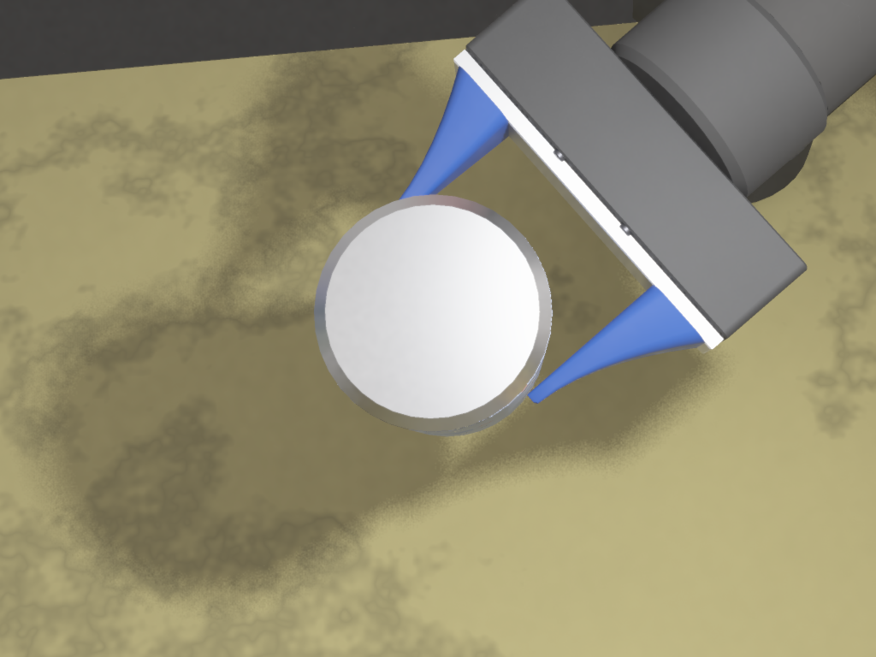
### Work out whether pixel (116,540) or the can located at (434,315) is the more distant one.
Of pixel (116,540) and the can located at (434,315), the more distant from the viewpoint is pixel (116,540).

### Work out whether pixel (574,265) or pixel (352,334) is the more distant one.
Of pixel (574,265) and pixel (352,334), the more distant from the viewpoint is pixel (574,265).

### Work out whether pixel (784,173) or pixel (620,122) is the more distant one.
Of pixel (784,173) and pixel (620,122), the more distant from the viewpoint is pixel (784,173).

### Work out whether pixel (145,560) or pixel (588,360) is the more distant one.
Of pixel (145,560) and pixel (588,360), the more distant from the viewpoint is pixel (145,560).

